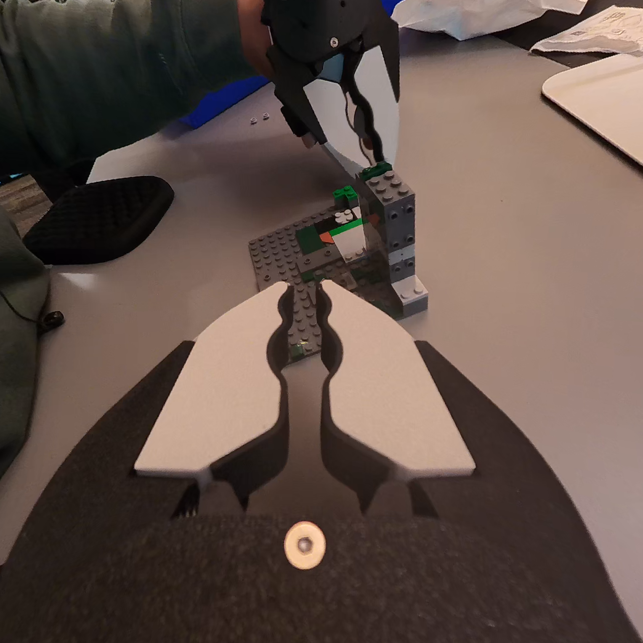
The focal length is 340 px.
The surface at x=335, y=414 is how far from the camera, in cm? Reply in plain English. -> Roughly 7.6 centimetres.
The surface at x=126, y=352 is how far from the camera, in cm? Reply in plain English. -> Roughly 25.0 centimetres.
The surface at x=71, y=101 is how far from the camera, in cm? Reply in plain English. -> Roughly 28.5 centimetres.
